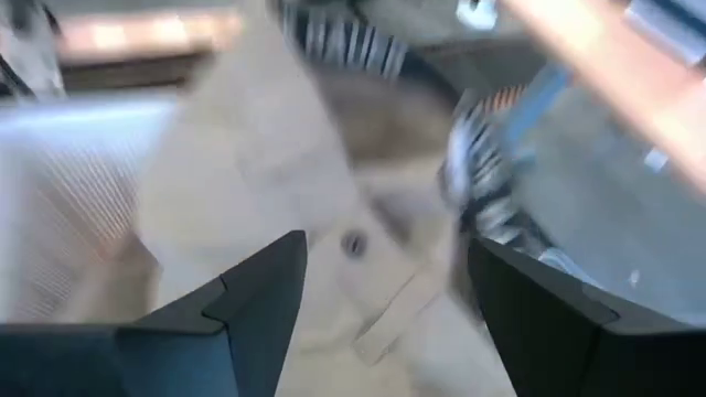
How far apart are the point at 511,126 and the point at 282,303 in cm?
122.9

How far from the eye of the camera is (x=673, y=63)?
2.610ft

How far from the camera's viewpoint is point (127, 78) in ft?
1.660

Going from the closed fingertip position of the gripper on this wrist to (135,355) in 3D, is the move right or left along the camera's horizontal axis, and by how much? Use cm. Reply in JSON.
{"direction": "left", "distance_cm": 3.4}

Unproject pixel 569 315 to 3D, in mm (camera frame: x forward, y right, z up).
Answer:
(64, 39, -21)

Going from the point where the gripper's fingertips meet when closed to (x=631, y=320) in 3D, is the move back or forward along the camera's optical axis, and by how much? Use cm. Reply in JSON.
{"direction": "back", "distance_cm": 5.0}

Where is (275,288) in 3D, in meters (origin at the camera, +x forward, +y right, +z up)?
(0.079, -0.017, -0.020)

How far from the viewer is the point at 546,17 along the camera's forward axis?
2.638 feet

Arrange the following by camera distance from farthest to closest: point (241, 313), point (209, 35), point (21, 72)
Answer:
point (209, 35)
point (21, 72)
point (241, 313)

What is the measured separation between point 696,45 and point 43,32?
1.288 m

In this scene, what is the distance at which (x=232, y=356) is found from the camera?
6.0 centimetres

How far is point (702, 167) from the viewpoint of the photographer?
1.978 feet

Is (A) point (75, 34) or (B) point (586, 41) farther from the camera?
(B) point (586, 41)

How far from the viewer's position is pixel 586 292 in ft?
0.227

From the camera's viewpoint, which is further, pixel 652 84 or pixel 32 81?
pixel 652 84

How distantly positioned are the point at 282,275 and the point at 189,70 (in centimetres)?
55.3

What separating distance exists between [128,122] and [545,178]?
4.607 feet

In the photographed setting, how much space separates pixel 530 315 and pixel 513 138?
1239 mm

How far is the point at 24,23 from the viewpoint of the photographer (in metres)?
0.432

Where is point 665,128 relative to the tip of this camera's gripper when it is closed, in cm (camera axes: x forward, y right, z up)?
(53.7, 56.6, 14.7)

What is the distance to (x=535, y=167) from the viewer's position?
1.348 m

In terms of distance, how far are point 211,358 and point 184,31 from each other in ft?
2.154

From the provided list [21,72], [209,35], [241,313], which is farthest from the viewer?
[209,35]

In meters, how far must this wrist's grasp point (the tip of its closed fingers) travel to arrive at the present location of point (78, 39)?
0.641

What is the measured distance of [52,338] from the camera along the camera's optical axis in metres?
0.035

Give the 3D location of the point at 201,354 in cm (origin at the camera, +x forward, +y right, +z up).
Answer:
(5.0, -2.1, -2.2)

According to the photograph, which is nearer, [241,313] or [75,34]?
[241,313]
